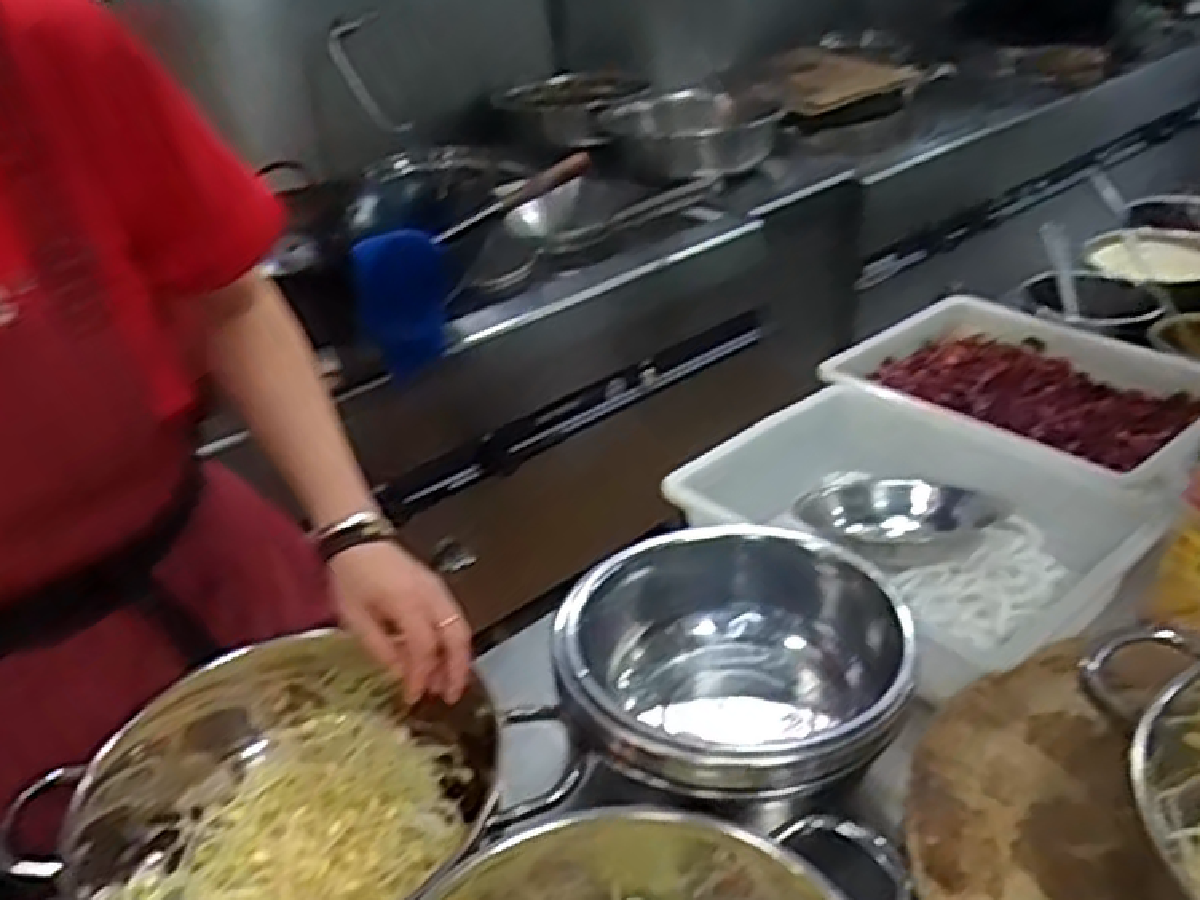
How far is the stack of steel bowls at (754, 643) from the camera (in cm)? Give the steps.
Opposite edges: (551, 659), (916, 662)
Actual span ≈ 27.2 cm
Apparent span = √((916 − 551)² + (662 − 659)²) = 365 px
Focal length ≈ 1050 px
Distance from the camera = focal length × actual span / apparent span = 1050 × 27.2 / 365 = 78.2 cm
